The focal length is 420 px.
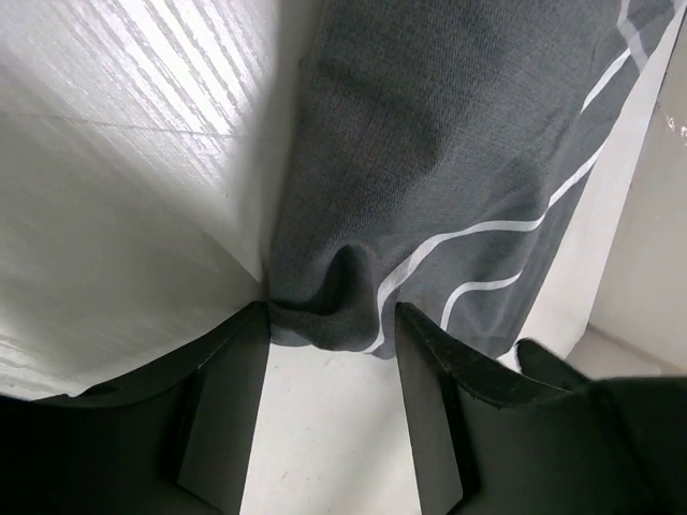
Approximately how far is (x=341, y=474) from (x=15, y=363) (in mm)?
237

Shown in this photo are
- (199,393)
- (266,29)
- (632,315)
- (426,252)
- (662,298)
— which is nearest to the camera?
(199,393)

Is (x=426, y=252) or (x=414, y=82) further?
(x=426, y=252)

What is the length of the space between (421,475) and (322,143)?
8.7 centimetres

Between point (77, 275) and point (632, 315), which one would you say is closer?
point (77, 275)

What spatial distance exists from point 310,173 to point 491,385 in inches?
2.89

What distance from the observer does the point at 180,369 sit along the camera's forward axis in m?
0.086

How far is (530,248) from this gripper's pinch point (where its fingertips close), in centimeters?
9.3

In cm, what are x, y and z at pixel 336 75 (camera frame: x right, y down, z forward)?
(-0.3, -4.7, 10.5)

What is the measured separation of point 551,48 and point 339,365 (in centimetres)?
15.3

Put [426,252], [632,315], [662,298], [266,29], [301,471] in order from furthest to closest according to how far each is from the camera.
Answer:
[632,315], [662,298], [301,471], [426,252], [266,29]

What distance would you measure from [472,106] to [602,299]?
2.671ft

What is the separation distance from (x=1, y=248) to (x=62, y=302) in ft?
0.061

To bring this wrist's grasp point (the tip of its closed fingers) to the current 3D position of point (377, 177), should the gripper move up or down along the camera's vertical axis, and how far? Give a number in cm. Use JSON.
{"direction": "up", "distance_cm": 3.9}

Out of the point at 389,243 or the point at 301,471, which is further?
the point at 301,471

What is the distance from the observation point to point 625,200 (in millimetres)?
536

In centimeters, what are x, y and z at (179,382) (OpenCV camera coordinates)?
(-3.1, 2.2, 7.7)

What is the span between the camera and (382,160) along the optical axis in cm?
10.9

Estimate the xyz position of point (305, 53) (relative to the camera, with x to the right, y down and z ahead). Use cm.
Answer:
(-1.1, -5.4, 10.8)

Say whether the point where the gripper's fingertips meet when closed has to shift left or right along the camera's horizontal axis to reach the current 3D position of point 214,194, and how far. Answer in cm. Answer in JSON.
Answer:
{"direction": "left", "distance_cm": 2.9}

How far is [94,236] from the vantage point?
0.311ft

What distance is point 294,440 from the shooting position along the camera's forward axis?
21.2 centimetres

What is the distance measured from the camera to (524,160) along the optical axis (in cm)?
12.9

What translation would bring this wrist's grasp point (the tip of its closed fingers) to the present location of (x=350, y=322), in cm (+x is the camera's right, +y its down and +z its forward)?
(0.7, 0.3, -0.9)

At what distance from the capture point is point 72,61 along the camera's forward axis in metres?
0.077

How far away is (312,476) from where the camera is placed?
0.826ft

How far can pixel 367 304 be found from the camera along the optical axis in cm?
14.2
